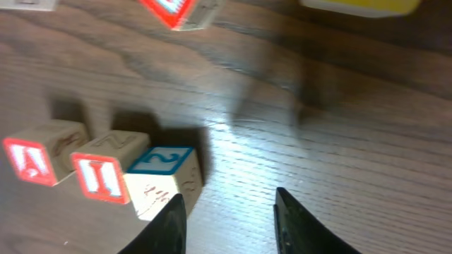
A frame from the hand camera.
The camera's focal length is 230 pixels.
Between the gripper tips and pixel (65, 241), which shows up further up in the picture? The gripper tips
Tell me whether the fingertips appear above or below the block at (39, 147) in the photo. Below
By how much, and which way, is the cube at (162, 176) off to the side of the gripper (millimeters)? Left: 29 mm
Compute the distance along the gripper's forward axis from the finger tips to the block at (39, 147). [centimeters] 3.7 cm
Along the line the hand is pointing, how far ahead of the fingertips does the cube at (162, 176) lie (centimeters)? 1.8 cm
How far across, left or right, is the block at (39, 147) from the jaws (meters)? Left: 0.102 m
